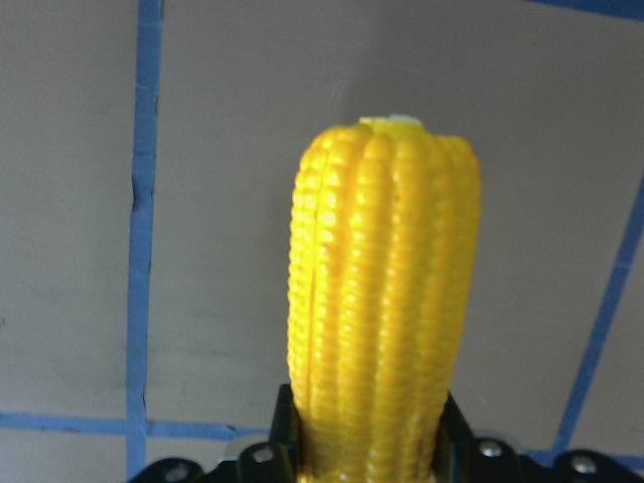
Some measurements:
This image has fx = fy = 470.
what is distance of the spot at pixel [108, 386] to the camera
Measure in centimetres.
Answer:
24.3
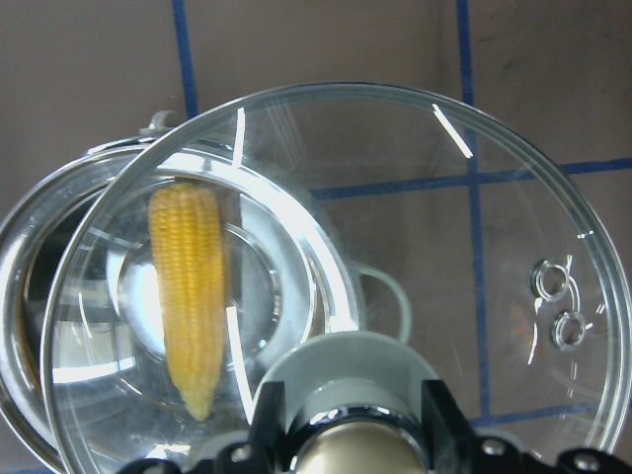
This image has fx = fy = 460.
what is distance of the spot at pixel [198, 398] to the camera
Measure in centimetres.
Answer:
29.4
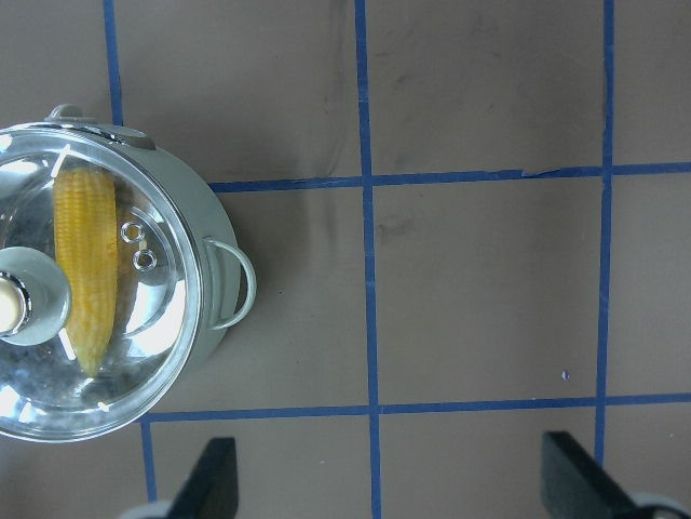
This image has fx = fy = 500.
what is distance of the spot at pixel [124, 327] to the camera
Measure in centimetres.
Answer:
43.1
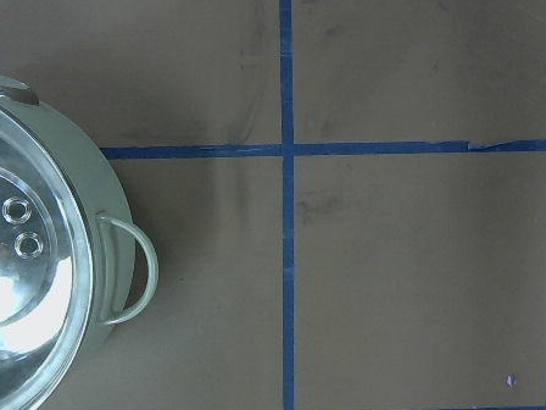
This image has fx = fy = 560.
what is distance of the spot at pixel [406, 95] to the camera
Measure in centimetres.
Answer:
48.1
